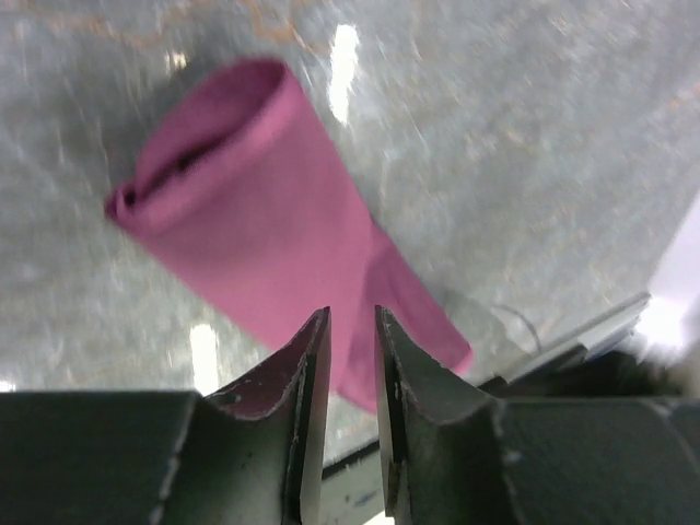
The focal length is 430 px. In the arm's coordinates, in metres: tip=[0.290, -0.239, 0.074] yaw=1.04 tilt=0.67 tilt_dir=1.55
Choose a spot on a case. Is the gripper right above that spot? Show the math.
Case: at (275, 219)
Going straight down, the gripper lands at: (275, 245)
Error right in the picture ≈ 0.002 m
Error up in the picture ≈ 0.013 m
Picture right, in the arm's axes = (cos(yaw), sin(yaw)) = (cos(1.04), sin(1.04)) = (0.506, 0.862)
Picture up, in the arm's axes = (-sin(yaw), cos(yaw)) = (-0.862, 0.506)
Move = error right × picture right + error up × picture up = 0.002 × (0.506, 0.862) + 0.013 × (-0.862, 0.506) = (-0.010, 0.008) m
New position = tip + move = (0.290, -0.239) + (-0.010, 0.008) = (0.280, -0.231) m
Distance to move = √((-0.010)² + 0.008²) = 0.013 m
Lined up (within 0.02 m)? 0.013 < 0.02, so yes
